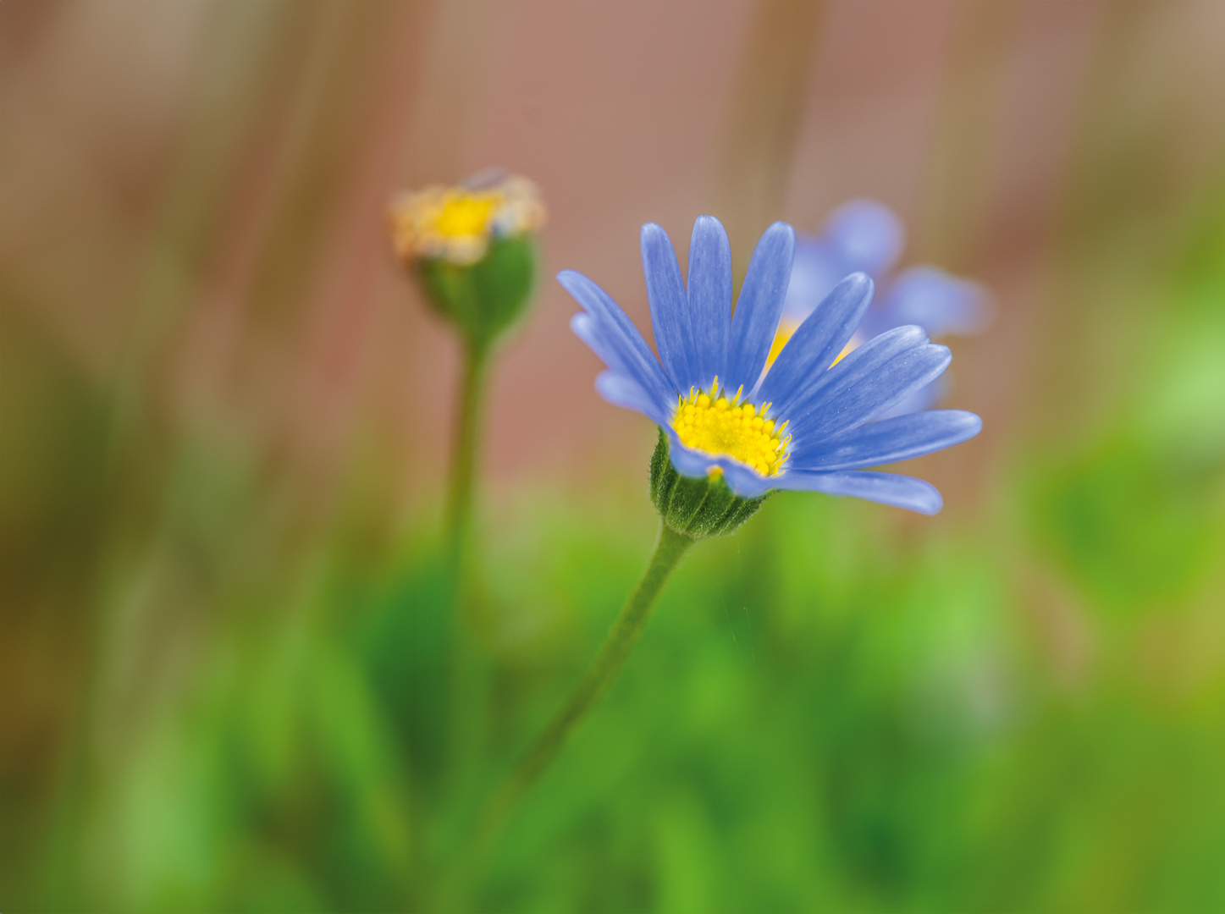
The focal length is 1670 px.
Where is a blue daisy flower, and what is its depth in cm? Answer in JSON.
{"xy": [778, 399], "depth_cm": 11.5}
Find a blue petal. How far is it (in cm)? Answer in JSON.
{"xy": [890, 441], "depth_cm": 10.6}
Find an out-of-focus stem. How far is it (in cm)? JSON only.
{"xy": [586, 687], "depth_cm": 10.8}
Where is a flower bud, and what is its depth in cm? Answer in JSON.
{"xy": [473, 249], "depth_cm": 12.9}
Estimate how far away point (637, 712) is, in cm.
17.1
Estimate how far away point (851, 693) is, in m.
0.178
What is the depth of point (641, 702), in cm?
17.2
